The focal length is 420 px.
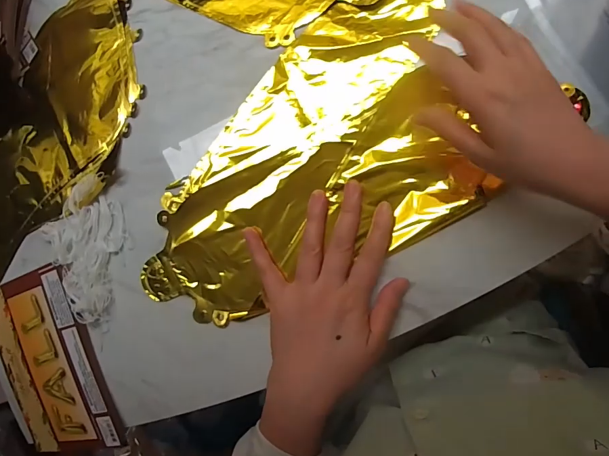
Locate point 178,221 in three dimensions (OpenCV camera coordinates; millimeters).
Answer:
(-117, -2, 374)

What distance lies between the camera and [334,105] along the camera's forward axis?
35.8cm

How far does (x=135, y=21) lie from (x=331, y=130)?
0.267 meters

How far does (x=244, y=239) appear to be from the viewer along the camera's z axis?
0.366 meters

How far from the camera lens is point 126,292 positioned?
15.06 inches

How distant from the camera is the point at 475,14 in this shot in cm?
26.5

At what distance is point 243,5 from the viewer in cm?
38.4

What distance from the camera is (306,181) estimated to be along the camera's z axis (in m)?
0.362

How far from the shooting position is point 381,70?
0.356 metres

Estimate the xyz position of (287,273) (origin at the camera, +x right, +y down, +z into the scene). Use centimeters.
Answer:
(-1.6, 4.0, 36.3)

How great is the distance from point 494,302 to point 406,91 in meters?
0.314

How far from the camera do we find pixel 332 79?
361 millimetres

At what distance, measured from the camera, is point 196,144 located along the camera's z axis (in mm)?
380

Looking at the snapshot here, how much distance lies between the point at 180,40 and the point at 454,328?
466mm

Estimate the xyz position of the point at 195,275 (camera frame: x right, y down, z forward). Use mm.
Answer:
(-100, 45, 372)
